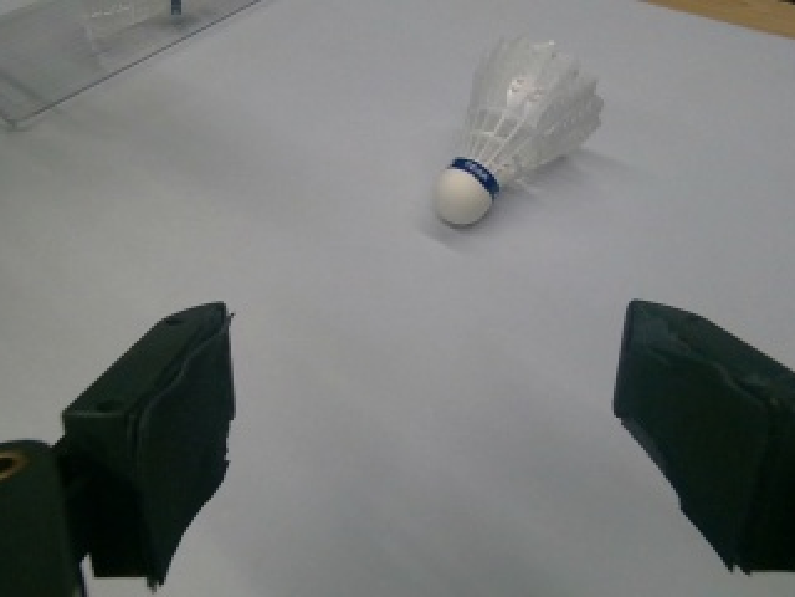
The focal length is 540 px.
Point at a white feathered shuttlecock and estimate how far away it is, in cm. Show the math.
Pixel: (535, 105)
Opposite edges: (435, 198), (575, 57)
Size in pixels = √((575 − 435)² + (198 − 57)²) = 199 px
Actual size ≈ 8.1 cm
Distance from the camera = focal length × actual size / size in pixels = 540 × 8.1 / 199 = 22.0 cm
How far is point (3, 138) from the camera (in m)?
0.310
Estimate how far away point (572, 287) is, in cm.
21.9
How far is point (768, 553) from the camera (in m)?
0.068
